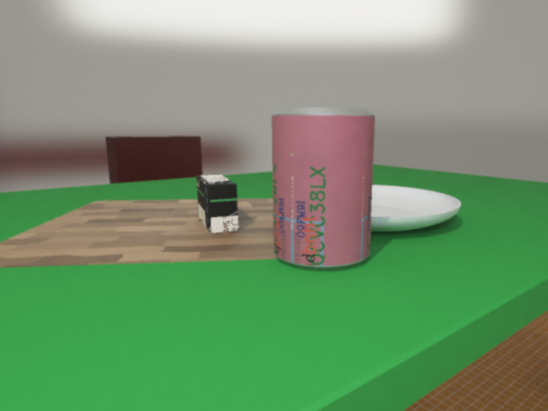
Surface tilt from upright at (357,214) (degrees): 0°
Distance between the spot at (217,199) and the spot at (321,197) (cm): 13.6 cm
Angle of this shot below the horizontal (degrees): 11°
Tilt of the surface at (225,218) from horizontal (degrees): 90°
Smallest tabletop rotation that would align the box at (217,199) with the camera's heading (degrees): 18°
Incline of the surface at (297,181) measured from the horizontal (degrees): 90°
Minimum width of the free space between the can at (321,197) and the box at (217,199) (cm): 6.6 cm
